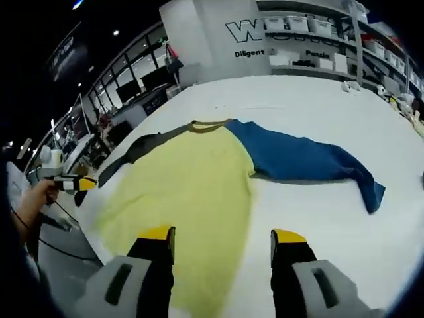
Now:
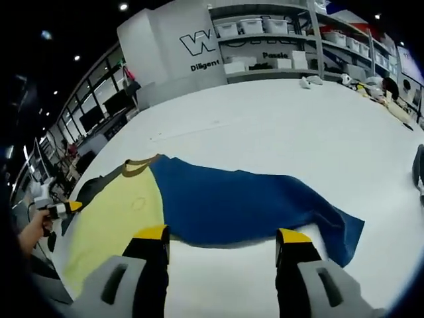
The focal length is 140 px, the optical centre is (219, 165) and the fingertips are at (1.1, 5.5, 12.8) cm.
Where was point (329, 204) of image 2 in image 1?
[363, 166]
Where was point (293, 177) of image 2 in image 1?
[341, 148]
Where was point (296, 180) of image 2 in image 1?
[343, 149]
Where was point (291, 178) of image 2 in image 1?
[340, 148]
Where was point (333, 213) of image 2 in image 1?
[367, 173]
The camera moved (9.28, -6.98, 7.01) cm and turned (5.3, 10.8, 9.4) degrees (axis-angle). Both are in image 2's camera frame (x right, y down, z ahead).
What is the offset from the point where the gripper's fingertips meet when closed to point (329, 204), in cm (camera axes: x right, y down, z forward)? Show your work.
In image 1: (363, 166)
Lens distortion: too large to triangulate
Depth by eye ≈ 13.4 cm
Right of the camera ≈ 14.1 cm
Down from the camera ≈ 4.9 cm
Offset = (right, down, depth) − fingertips = (14.1, 4.9, 13.4) − (1.1, 5.5, 12.8) = (13.0, -0.6, 0.6) cm
Would the fingertips close on that exact spot? no
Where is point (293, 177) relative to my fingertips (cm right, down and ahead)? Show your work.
In image 1: (341, 148)
Lens distortion: too large to triangulate
Depth by eye ≈ 18.7 cm
Right of the camera ≈ 11.0 cm
Down from the camera ≈ 1.8 cm
Offset = (right, down, depth) − fingertips = (11.0, 1.8, 18.7) − (1.1, 5.5, 12.8) = (9.9, -3.7, 5.9) cm
Would the fingertips close on that exact spot? no
